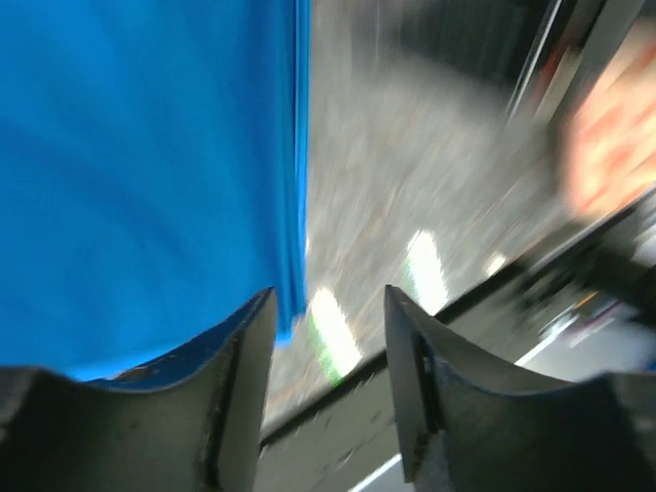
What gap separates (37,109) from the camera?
170 millimetres

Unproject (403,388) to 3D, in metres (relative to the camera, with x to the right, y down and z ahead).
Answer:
(0.020, 0.040, 0.114)

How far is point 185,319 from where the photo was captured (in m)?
0.238

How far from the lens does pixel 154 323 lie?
23.0cm

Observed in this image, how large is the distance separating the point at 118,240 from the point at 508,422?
20.6 centimetres

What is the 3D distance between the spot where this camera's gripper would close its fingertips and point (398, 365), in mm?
39

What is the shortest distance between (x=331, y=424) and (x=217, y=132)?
0.831ft

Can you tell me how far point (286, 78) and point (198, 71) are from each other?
0.045 metres

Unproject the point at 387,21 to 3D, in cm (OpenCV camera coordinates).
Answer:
(3.1, -12.9, 22.8)

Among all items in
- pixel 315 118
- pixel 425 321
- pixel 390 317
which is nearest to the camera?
pixel 425 321

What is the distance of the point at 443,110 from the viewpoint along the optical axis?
10.62 inches

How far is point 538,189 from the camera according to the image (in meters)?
0.349

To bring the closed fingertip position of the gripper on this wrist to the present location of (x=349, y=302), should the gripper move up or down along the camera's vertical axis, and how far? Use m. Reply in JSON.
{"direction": "down", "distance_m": 0.022}

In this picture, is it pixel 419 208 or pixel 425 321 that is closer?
pixel 425 321

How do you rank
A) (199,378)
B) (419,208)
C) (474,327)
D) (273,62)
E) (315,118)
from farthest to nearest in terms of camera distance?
(474,327) > (419,208) > (315,118) > (273,62) > (199,378)

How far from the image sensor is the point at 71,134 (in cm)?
17.9

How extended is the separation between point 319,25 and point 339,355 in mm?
226

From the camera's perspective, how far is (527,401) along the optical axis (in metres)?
0.042

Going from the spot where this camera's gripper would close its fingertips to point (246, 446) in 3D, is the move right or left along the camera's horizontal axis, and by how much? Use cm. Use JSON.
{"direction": "left", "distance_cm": 2.0}

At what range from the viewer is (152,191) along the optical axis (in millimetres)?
203

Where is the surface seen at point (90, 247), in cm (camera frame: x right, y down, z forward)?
(-12.2, 0.0, 20.0)

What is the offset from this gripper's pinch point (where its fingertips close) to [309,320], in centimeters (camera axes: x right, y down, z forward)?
(-1.6, 3.3, 13.6)

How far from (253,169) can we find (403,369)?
5.84 inches

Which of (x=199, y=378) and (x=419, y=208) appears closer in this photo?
(x=199, y=378)

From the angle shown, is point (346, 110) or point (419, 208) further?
point (419, 208)

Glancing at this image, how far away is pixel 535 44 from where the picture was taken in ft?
0.506

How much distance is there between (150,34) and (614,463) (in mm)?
212
